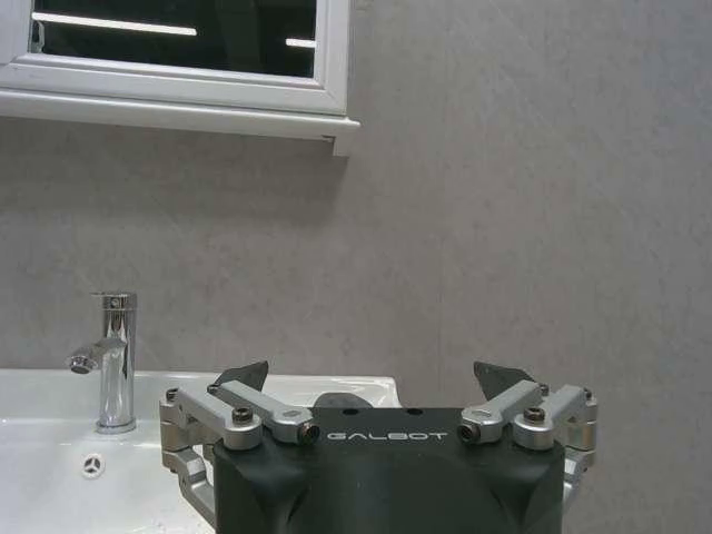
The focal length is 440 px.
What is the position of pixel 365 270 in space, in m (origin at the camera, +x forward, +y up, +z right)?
(0.716, 0.000, 0.026)

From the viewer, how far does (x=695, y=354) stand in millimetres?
766

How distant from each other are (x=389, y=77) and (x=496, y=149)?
22.3 centimetres

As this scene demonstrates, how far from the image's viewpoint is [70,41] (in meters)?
0.593

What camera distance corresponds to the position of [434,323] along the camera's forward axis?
724 millimetres

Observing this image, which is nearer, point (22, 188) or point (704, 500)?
point (22, 188)

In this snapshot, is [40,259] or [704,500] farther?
[704,500]

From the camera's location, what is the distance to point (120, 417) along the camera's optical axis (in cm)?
59.0

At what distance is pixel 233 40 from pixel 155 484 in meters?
0.617

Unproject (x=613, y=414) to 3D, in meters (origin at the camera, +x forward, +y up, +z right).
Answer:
(0.747, -0.251, 0.461)

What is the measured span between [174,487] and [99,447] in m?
0.107

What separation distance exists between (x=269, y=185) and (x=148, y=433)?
408 mm

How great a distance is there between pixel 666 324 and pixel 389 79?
655 mm

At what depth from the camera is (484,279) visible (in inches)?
29.00

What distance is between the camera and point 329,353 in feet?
2.307

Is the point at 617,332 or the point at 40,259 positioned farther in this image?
the point at 617,332

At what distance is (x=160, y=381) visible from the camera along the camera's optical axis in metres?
0.650

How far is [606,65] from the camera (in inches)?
30.67

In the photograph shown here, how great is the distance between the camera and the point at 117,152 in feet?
2.236

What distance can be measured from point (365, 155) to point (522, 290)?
0.355 metres

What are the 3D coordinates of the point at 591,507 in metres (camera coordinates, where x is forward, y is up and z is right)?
(0.735, -0.408, 0.416)
